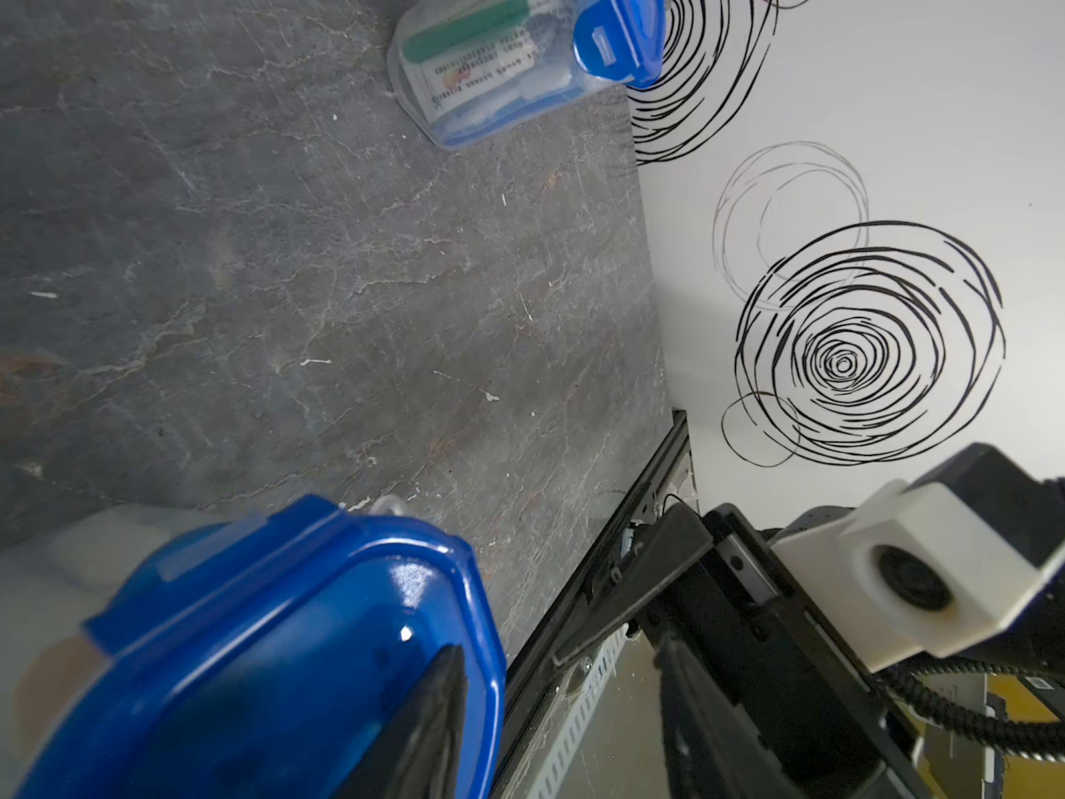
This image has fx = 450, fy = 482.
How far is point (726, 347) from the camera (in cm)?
69.3
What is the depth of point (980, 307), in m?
0.541
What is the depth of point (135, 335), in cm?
16.5
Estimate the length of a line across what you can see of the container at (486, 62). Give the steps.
Real size ~ 15.8 cm
Edge pixels: (389, 74), (659, 74)
Size in pixels = 659 - 389 = 270 px
